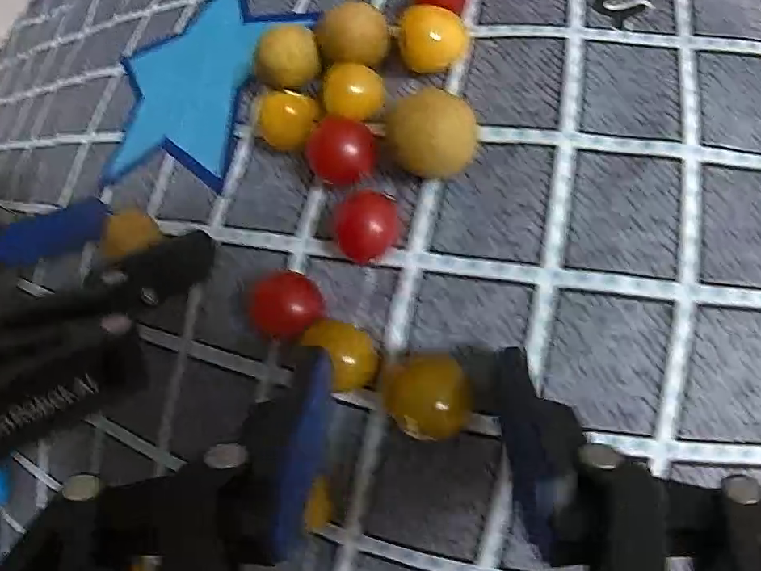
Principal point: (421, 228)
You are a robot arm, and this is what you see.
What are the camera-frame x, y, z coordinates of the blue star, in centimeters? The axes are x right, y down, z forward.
-10.6, -7.4, 21.0
